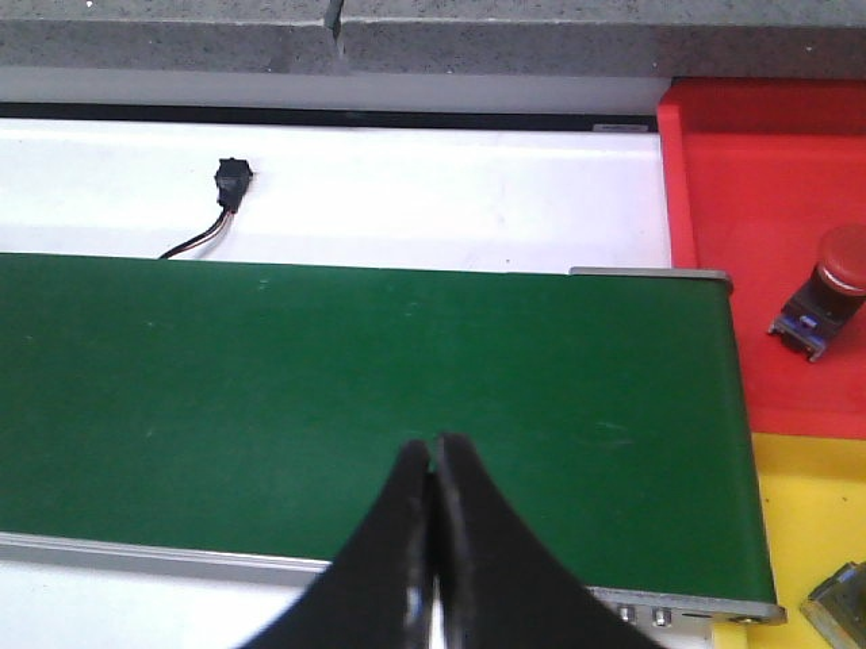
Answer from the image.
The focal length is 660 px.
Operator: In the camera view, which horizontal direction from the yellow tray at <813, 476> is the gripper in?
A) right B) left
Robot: B)
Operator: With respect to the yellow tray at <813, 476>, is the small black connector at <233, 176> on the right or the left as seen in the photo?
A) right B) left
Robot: B)
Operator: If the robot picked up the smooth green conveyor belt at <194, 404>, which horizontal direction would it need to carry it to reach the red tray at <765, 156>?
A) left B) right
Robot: B)
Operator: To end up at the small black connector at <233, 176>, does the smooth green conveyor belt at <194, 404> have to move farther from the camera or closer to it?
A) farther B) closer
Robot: A)
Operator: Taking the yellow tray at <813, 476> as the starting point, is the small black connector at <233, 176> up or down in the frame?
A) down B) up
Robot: B)
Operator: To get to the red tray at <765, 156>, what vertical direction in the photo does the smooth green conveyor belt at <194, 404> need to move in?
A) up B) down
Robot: A)
